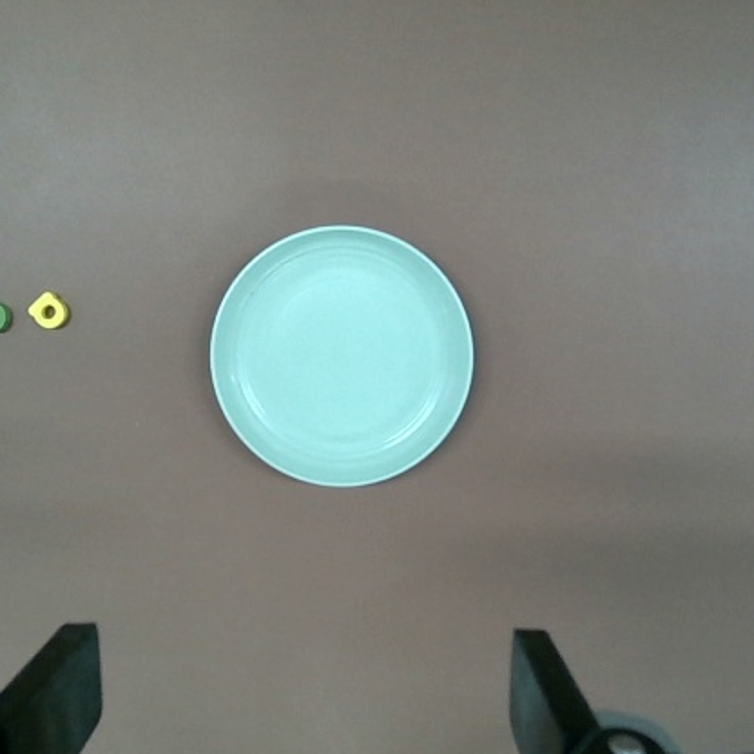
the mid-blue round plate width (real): 19.7 cm
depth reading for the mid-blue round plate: 55.1 cm
